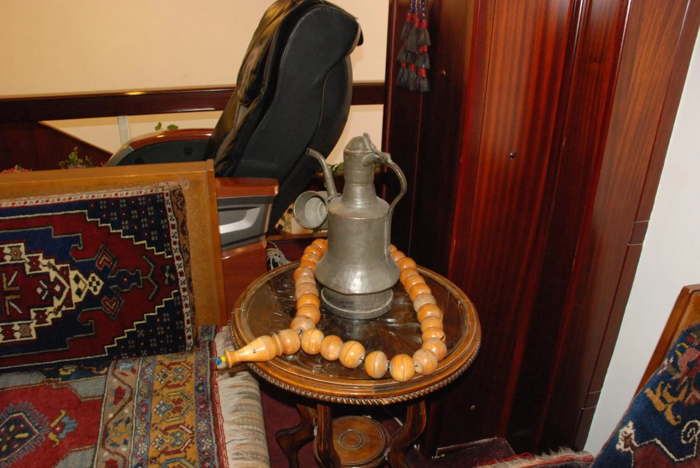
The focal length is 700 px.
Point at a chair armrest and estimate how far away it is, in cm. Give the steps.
Pixel: (163, 147)
Edges: (110, 158), (208, 138)
Size in the image = sqrt((208 - 110)^2 + (158 - 138)^2) = 100 px
Actual size ≈ 33.8 cm
Distance from the camera = focal length * actual size / size in the image = 700 * 33.8 / 100 = 236.6 cm
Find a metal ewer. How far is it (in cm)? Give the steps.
Pixel: (354, 234)
Edges: (351, 139), (358, 318)
Size in the image = sqrt((358 - 351)^2 + (318 - 139)^2) = 179 px
Actual size ≈ 36.7 cm
Distance from the camera = focal length * actual size / size in the image = 700 * 36.7 / 179 = 143.5 cm
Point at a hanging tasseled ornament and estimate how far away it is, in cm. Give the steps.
Pixel: (414, 33)
Edges: (411, 51), (414, 2)
Size in the image = sqrt((414 - 411)^2 + (51 - 2)^2) = 49 px
Actual size ≈ 11.3 cm
Distance from the camera = focal length * actual size / size in the image = 700 * 11.3 / 49 = 161.4 cm
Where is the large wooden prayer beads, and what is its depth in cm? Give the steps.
Pixel: (351, 348)
Edges: (221, 357), (442, 325)
Size in the image = sqrt((442 - 221)^2 + (357 - 325)^2) = 223 px
Actual size ≈ 43.2 cm
Distance from the camera = focal length * actual size / size in the image = 700 * 43.2 / 223 = 135.6 cm
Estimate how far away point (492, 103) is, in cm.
149.3
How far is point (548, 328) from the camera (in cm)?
169.2
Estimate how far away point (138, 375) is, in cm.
156.2
